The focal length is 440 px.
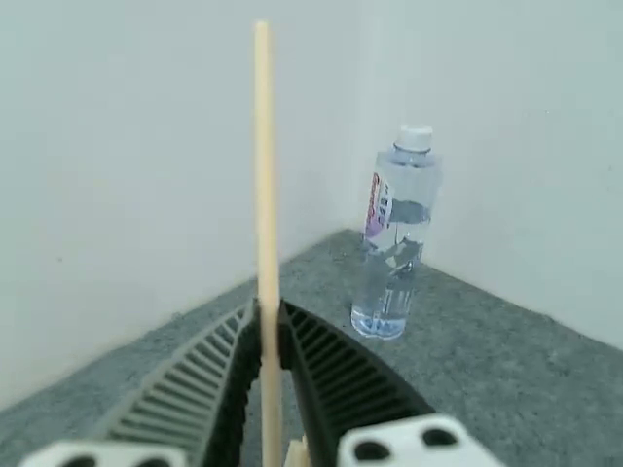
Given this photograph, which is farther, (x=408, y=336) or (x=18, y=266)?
(x=408, y=336)

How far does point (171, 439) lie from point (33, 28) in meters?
0.33

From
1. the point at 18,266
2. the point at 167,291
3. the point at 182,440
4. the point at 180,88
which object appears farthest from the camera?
the point at 167,291

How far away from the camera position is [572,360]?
0.47 metres

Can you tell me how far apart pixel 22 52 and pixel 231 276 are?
0.31 m

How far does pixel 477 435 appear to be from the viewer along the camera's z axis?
383 mm

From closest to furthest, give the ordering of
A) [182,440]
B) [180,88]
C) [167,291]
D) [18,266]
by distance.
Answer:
[182,440], [18,266], [180,88], [167,291]

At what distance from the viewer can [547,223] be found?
0.51 m

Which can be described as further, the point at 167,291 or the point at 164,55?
the point at 167,291

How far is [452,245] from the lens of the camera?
0.60 metres

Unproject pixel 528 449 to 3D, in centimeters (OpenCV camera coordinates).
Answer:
(18.5, 18.2, 37.3)

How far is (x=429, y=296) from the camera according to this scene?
1.831 feet

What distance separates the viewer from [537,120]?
1.577 ft

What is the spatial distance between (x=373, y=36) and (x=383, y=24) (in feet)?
0.06

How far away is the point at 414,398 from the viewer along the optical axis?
87 millimetres

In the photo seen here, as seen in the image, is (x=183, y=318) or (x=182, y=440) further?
(x=183, y=318)

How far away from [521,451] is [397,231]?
0.21 meters

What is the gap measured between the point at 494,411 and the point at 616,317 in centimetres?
20.7

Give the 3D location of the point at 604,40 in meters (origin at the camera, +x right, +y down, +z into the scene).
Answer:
(0.283, -0.186, 0.420)

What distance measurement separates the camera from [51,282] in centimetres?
37.2

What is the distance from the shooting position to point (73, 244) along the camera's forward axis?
0.38 meters

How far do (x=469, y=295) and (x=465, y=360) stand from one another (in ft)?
0.41

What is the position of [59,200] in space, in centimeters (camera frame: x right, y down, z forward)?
(-20.1, -2.7, 35.6)
